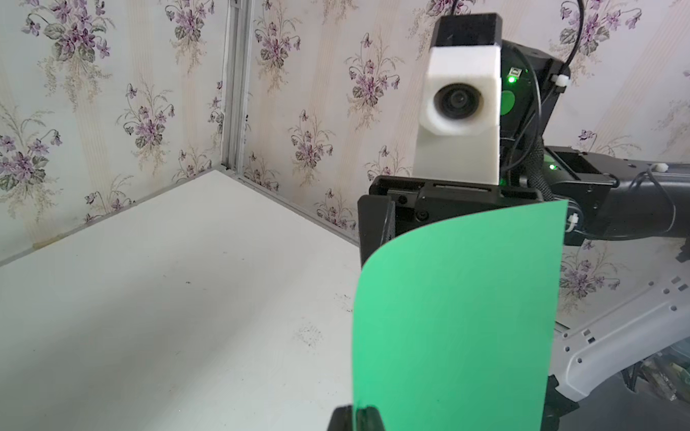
please estimate depth for the surface at (x=177, y=70)
[1] 28.4 inches
[2] 15.1 inches
Answer: [1]
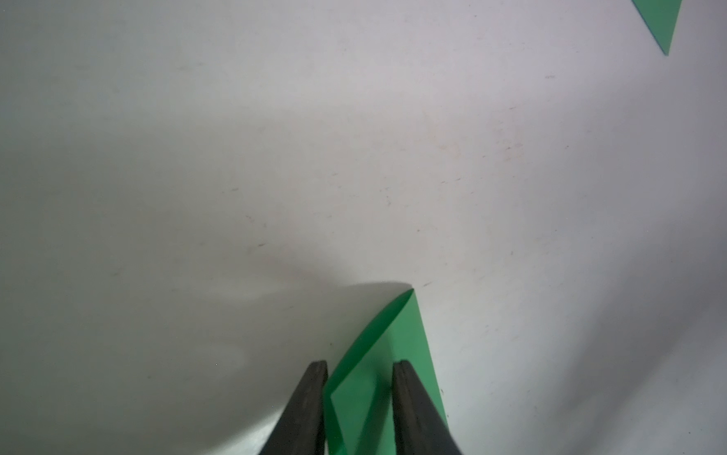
please estimate depth for the surface at (x=210, y=306)
[1] 17.1 inches
[2] 3.6 inches
[3] 37.1 inches
[4] 7.8 inches
Answer: [2]
